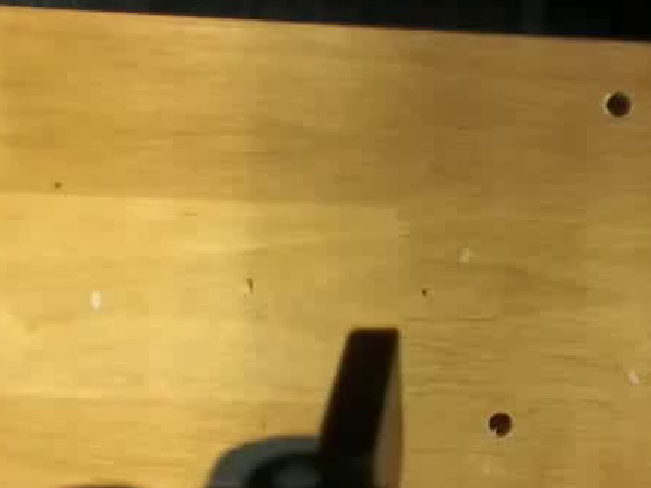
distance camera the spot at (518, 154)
42.0 cm
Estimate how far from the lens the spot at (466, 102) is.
42.0 cm
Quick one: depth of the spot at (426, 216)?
42.4 cm
